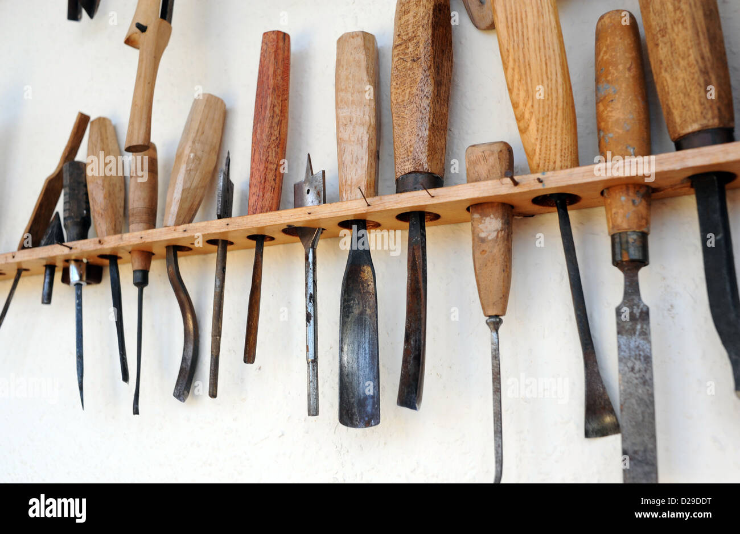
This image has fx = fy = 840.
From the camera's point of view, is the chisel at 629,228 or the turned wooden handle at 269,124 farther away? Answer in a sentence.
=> Between the chisel at 629,228 and the turned wooden handle at 269,124, the one that lies farther from the camera is the turned wooden handle.
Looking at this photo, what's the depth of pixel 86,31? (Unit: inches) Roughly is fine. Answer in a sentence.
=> The distance from the camera to pixel 86,31 is 31 in.
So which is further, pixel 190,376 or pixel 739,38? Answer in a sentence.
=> From the camera's viewpoint, the farther of pixel 190,376 and pixel 739,38 is pixel 190,376.
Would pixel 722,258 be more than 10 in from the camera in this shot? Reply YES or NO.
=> YES
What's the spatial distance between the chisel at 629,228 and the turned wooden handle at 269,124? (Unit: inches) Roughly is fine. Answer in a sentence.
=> The turned wooden handle at 269,124 lies at a distance from the chisel at 629,228 of about 10 in.
